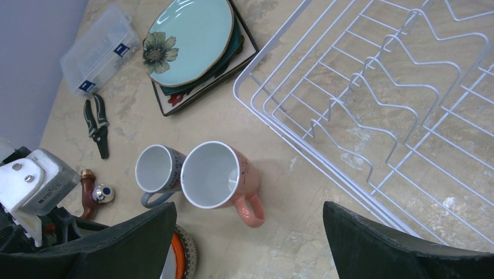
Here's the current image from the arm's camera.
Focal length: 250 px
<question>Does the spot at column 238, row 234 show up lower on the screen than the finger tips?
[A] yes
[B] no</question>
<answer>[A]</answer>
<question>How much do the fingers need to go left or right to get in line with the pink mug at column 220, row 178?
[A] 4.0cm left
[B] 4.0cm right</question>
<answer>[A]</answer>
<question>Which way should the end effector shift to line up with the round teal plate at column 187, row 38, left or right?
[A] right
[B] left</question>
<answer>[B]</answer>
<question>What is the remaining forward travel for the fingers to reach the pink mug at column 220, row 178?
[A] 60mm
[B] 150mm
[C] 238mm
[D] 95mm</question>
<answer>[B]</answer>
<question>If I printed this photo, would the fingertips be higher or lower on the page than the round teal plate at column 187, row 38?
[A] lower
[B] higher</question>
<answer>[A]</answer>
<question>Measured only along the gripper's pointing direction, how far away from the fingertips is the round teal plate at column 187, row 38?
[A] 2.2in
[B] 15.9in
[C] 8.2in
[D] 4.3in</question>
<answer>[B]</answer>
